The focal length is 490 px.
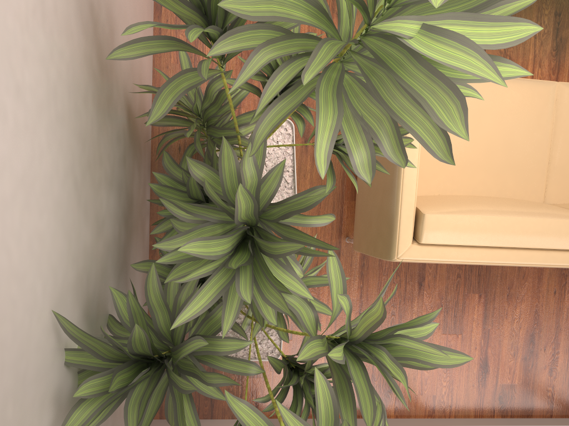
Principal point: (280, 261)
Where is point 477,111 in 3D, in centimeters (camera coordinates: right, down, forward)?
(92, -70, 229)

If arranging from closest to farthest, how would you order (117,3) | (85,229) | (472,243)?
(85,229) → (117,3) → (472,243)

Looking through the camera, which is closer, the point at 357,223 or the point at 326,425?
the point at 326,425

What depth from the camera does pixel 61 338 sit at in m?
1.23

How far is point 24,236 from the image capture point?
99cm

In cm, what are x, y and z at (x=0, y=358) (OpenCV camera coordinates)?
(-51, 18, 90)

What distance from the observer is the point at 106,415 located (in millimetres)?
1355

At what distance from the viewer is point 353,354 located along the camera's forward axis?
1499 mm

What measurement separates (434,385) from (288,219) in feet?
5.70

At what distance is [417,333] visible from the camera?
1.45 meters

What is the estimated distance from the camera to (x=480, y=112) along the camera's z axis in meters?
2.29

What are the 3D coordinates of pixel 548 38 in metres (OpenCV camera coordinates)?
(1.49, -1.24, 2.73)

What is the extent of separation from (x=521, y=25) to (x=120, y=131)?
1396 mm

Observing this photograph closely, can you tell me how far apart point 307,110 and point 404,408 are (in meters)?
1.94

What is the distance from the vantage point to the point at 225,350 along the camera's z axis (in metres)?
1.51

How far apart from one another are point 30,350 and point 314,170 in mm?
1903

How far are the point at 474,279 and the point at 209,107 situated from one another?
1806 millimetres

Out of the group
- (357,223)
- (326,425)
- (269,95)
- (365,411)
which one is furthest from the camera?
(357,223)

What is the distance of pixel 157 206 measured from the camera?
259cm

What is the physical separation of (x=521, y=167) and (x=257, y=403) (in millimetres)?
1847

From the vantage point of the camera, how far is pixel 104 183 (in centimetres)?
161

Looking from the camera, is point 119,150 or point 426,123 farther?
point 119,150

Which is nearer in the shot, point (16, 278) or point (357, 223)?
point (16, 278)
